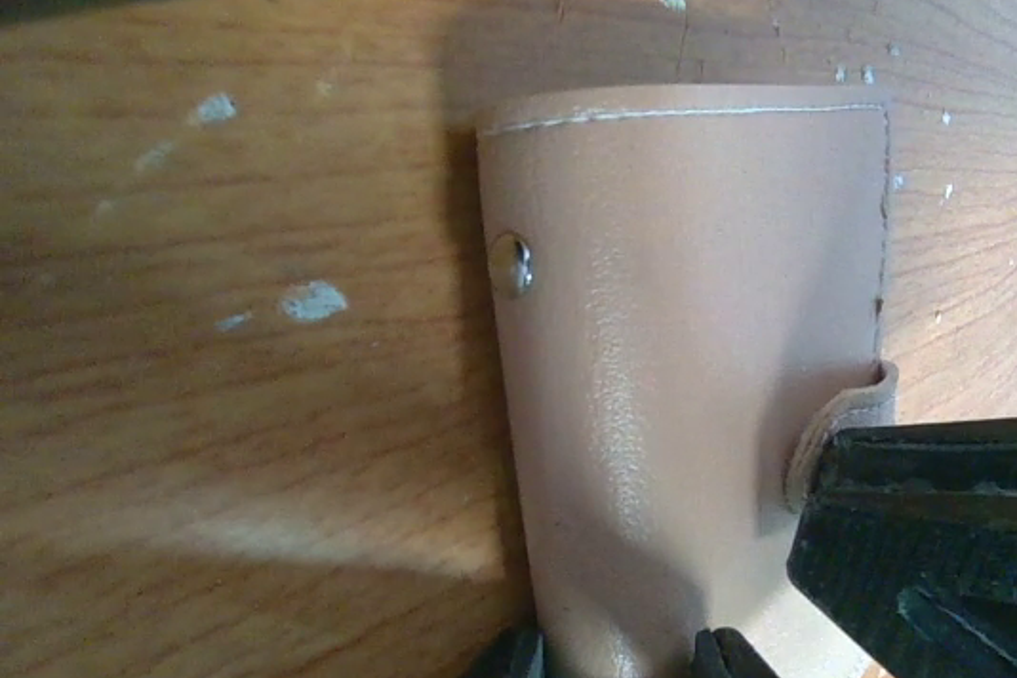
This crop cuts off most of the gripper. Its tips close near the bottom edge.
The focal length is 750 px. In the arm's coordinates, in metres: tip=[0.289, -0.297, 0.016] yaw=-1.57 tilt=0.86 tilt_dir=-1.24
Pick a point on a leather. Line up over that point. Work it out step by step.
Leather: pixel (699, 221)
Where the gripper would land: (613, 676)
Gap right in the image ~ 0.006 m
Gap up in the image ~ 0.056 m
Image right, in the arm's axes = (cos(yaw), sin(yaw)) = (cos(-1.57), sin(-1.57)) = (0.001, -1.000)
Image up, in the arm's axes = (-sin(yaw), cos(yaw)) = (1.000, 0.001)
Move = gap right * image right + gap up * image up = 0.006 * (0.001, -1.000) + 0.056 * (1.000, 0.001) = (0.056, -0.006) m
Goal = tip + move = (0.289, -0.297) + (0.056, -0.006) = (0.345, -0.303) m
Distance to move = sqrt(0.056**2 + (-0.006)**2) = 0.056 m
Lined up already (within 0.02 m)? 0.056 >= 0.02, so no
